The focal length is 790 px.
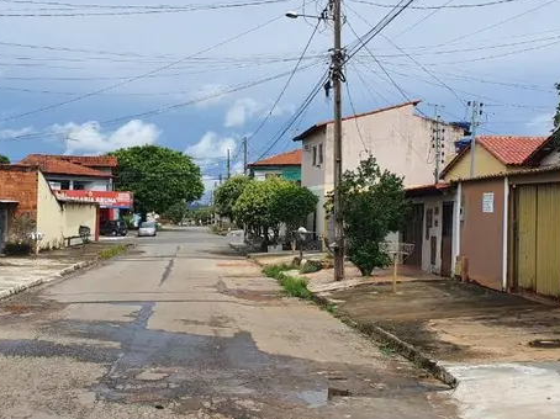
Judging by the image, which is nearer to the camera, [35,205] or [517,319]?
[517,319]

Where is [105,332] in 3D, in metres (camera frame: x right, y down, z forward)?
(-2.89, 2.03, 13.03)

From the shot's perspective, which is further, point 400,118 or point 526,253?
point 400,118

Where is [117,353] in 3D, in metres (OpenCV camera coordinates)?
(-2.25, 1.99, 10.93)

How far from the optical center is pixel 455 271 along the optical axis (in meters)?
21.7

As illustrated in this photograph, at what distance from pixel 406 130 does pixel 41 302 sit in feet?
95.4

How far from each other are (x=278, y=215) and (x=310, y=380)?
32.5 metres

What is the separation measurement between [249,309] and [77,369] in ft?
26.0

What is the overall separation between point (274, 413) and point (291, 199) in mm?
34001

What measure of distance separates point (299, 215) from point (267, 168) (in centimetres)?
2536

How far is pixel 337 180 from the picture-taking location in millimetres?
23608

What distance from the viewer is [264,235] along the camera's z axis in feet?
153

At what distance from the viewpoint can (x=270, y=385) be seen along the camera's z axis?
29.7 ft

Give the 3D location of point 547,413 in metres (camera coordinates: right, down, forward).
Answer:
(2.57, 1.97, 7.70)

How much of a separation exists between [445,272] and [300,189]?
19498 mm

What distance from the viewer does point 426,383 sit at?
31.8 feet

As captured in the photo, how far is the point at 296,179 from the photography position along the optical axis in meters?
62.6

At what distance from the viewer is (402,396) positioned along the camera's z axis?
8894mm

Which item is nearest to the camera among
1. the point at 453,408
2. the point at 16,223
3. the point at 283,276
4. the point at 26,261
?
the point at 453,408

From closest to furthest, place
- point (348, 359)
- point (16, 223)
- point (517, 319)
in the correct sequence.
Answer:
point (348, 359)
point (517, 319)
point (16, 223)

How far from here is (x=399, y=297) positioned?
59.6 ft

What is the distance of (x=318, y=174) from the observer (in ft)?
149

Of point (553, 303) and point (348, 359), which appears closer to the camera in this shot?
point (348, 359)
